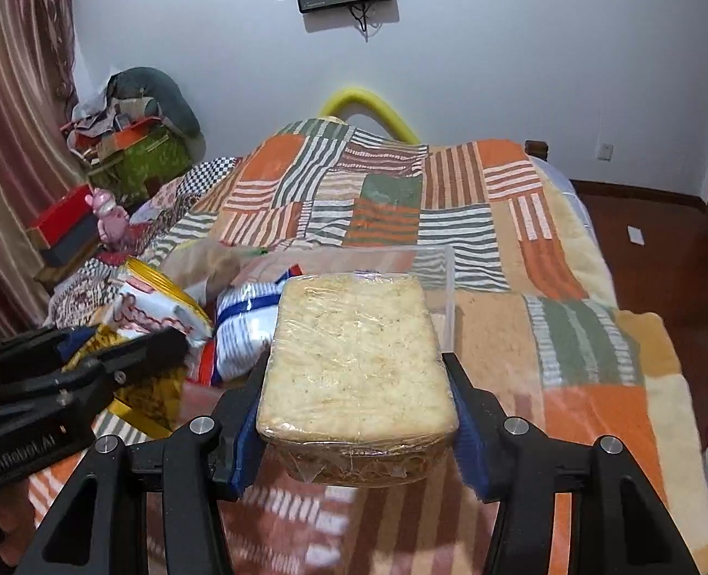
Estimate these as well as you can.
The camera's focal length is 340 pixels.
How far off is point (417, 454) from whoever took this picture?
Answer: Approximately 0.08 m.
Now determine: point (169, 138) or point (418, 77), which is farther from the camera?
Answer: Point (169, 138), by depth.
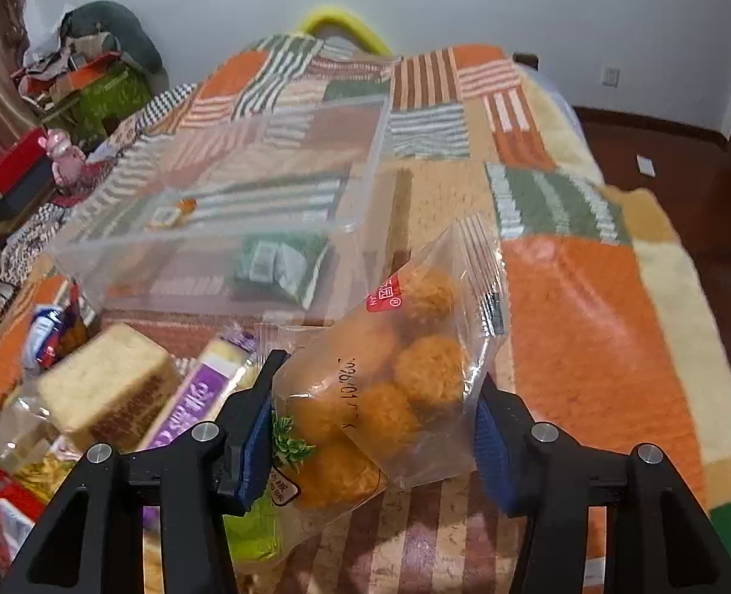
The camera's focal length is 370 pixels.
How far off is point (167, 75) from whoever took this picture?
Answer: Approximately 1.44 m.
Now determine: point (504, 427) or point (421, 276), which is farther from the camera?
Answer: Point (421, 276), by depth.
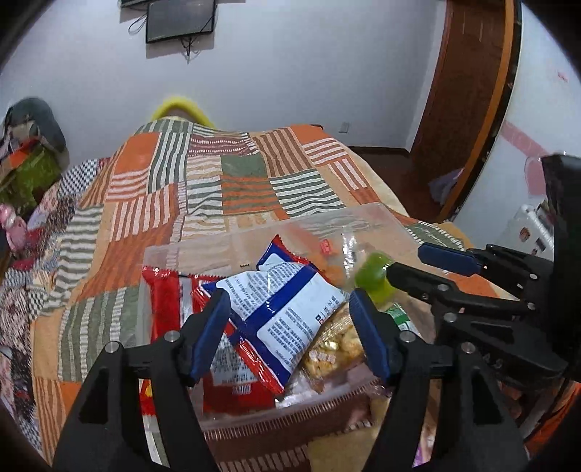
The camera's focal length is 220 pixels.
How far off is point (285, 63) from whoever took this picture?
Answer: Approximately 1.14 m.
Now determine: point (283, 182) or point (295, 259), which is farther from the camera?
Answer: Point (283, 182), by depth.
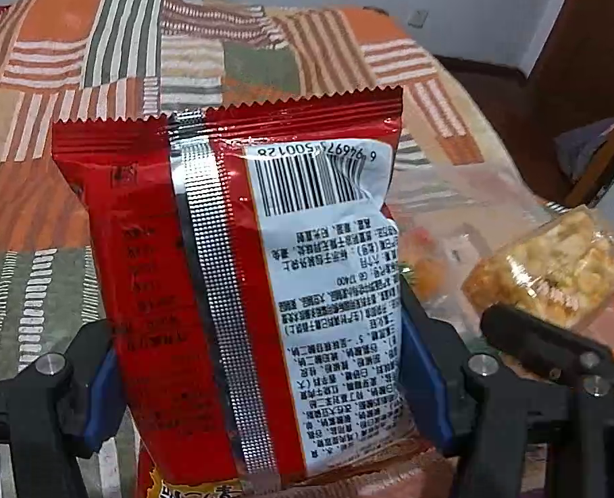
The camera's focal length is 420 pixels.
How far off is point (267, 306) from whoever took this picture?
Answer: Approximately 0.09 m.
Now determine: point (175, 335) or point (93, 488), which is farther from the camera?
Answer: Point (93, 488), by depth.
